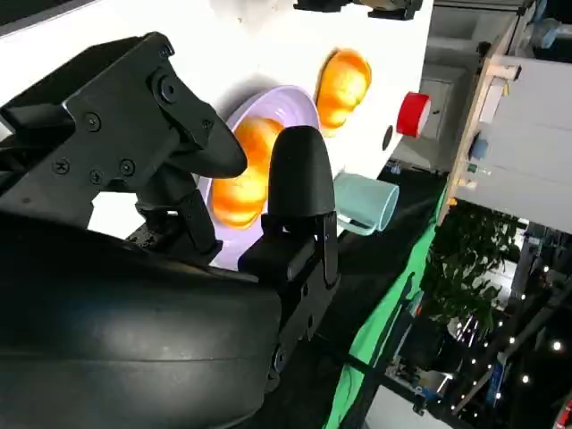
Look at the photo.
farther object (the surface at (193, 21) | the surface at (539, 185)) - the surface at (539, 185)
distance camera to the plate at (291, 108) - 37.4 cm
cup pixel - (366, 203)
